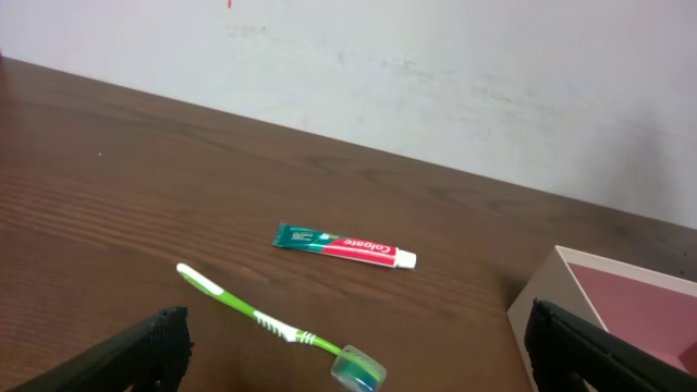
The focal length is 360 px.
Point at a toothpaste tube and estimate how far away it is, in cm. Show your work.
Pixel: (301, 239)
Opposite edges: (276, 234), (415, 263)
Size in the image = √((415 − 276)² + (263 − 234)²) = 142 px
Actual size ≈ 14.7 cm
Distance from the camera = focal length × actual size / size in the image = 360 × 14.7 / 142 = 37.3 cm
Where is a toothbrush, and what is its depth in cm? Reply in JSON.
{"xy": [359, 371], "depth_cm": 25.2}
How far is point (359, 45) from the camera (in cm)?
53.7
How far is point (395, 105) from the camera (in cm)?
58.2
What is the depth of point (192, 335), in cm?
25.8
